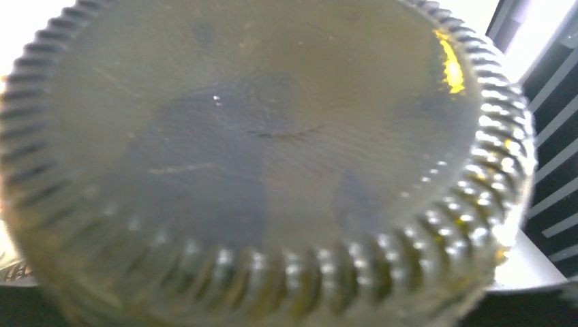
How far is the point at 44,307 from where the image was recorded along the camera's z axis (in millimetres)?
39

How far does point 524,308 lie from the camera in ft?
0.101
